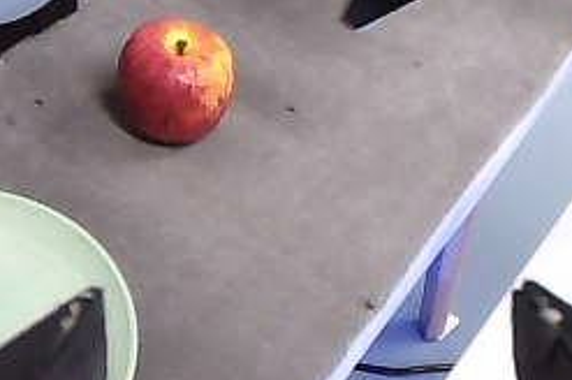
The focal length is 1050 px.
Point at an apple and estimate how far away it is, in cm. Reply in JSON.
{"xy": [179, 72], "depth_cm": 62.5}
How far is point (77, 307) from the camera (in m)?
0.123
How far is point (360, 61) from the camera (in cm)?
75.0
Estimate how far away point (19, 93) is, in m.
0.673
